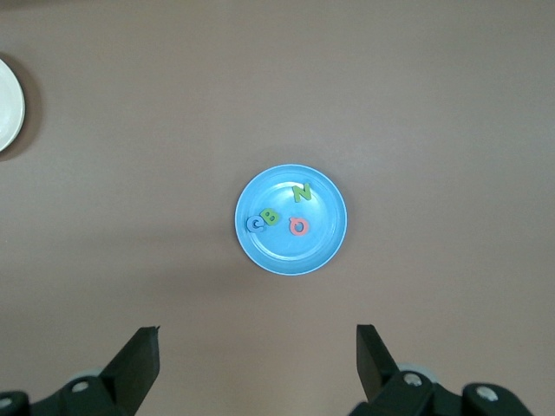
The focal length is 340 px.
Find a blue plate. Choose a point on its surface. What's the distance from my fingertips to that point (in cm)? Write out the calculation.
Where the fingertips would meet: pixel (257, 331), depth ≈ 16.4 cm
Blue plate: pixel (291, 211), depth ≈ 61.1 cm
Ahead = object depth − fingertip depth = 61.1 − 16.4 = 44.7 cm
Right of the fingertips ≈ 3.3 cm
Down from the fingertips ≈ -5.5 cm
Total distance = √(ahead² + right² + down²) = √(44.7² + 3.3² + (-5.5)²) = 45.2 cm
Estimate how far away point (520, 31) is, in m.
0.583
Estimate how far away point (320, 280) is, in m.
0.626
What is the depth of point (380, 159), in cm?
60.6
